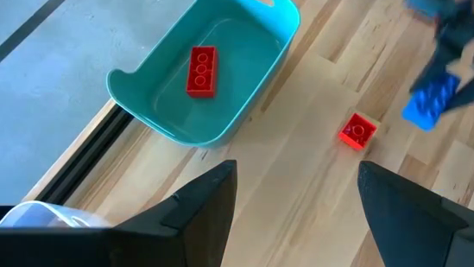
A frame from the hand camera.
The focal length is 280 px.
To pick up the red block at (203, 59), how wide is it across?
A) 6 cm
B) 4 cm
C) 9 cm

B

Say the depth of the red block at (203, 59).
A) 19 cm
B) 36 cm

B

